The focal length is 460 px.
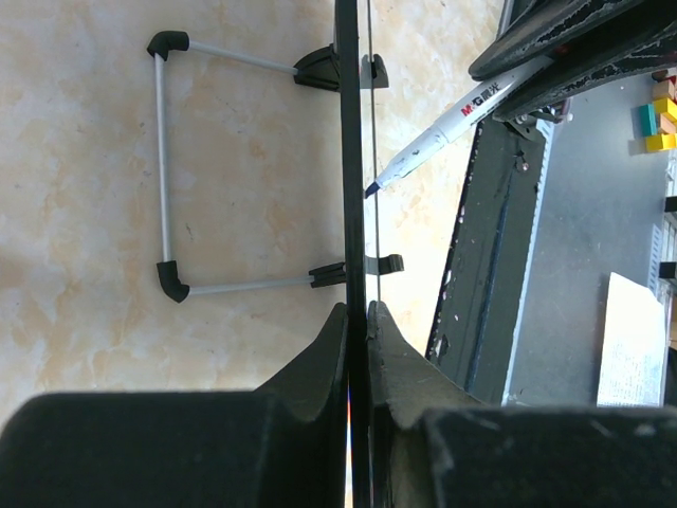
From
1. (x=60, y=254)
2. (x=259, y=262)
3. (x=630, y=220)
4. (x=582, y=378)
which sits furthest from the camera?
(x=630, y=220)

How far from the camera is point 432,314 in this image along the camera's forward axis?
410 mm

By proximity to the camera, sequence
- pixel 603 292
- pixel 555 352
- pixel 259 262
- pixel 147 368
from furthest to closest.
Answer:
pixel 603 292 > pixel 555 352 > pixel 259 262 > pixel 147 368

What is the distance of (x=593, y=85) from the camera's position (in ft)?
0.453

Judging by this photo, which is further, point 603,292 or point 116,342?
point 603,292

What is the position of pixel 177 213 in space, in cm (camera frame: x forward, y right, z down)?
(27.7, -9.6, -2.4)

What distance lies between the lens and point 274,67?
31.9 centimetres

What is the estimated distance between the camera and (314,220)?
0.336m

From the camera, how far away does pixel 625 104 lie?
0.695 metres

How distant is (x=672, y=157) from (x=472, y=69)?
88.8 cm

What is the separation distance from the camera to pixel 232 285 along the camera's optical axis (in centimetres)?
29.4

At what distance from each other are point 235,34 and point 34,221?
0.169 metres

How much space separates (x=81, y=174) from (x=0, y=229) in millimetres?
46

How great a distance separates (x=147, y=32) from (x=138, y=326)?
171mm

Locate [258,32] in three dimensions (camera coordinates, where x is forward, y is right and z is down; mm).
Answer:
(314, -54, -152)

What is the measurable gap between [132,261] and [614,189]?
661 millimetres

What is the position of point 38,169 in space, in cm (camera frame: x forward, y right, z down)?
(23.6, -15.1, -4.2)

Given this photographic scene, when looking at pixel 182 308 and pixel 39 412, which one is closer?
pixel 39 412

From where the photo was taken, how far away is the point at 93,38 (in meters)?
0.254

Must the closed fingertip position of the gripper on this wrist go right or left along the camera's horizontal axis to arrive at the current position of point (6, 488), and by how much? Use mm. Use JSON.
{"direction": "left", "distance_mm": 29}

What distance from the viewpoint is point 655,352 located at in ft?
2.282

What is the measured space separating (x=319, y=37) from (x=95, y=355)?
265 mm

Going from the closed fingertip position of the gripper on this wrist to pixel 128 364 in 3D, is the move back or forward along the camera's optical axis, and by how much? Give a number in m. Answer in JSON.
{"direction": "forward", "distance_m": 0.108}

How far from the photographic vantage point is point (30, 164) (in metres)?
0.234

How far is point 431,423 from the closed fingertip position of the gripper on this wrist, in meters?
0.115

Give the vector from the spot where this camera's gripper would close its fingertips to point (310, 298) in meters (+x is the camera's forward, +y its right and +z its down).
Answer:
(0.181, -0.027, 0.013)

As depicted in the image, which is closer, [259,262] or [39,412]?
[39,412]
